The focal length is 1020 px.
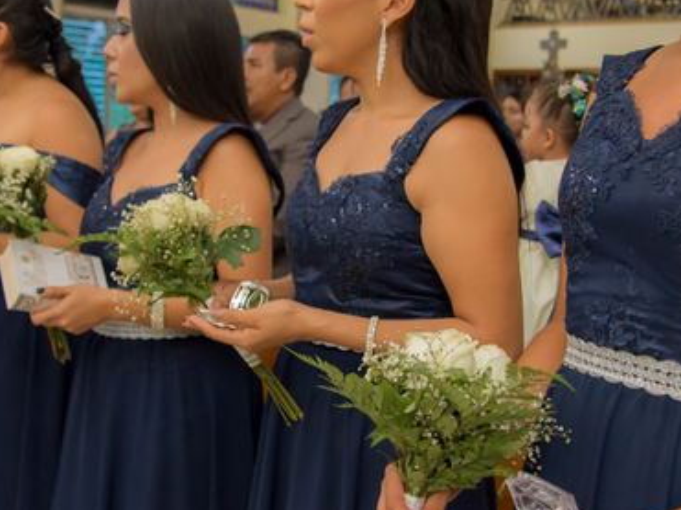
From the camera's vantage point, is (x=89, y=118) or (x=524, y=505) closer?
(x=524, y=505)

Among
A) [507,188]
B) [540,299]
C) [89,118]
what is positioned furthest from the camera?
[540,299]

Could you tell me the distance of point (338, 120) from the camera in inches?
80.3

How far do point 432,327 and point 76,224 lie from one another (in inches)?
50.4

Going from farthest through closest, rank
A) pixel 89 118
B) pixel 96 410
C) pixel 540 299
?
pixel 540 299
pixel 89 118
pixel 96 410

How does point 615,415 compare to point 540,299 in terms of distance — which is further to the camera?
point 540,299

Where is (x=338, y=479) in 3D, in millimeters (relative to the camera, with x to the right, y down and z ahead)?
(-4, 390, 1763)

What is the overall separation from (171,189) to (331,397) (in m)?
0.66

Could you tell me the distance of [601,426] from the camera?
1.23m

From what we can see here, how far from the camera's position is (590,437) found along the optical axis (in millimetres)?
1243

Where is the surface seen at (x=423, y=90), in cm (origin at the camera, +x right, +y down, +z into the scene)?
(15, -30, 186)

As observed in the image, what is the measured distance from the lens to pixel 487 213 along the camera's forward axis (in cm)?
168

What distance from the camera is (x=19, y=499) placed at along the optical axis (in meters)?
2.48

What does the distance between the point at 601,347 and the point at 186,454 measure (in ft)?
3.82

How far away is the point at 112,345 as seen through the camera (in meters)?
2.25

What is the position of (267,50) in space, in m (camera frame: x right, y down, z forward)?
(-0.37, -1.02, 5.07)

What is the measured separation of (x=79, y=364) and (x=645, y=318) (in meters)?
1.50

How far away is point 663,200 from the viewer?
3.77 ft

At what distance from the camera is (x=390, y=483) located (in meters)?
1.28

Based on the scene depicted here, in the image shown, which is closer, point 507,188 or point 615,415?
point 615,415

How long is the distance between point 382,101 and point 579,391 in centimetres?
80

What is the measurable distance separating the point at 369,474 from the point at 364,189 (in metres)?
0.49

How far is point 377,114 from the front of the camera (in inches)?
74.4
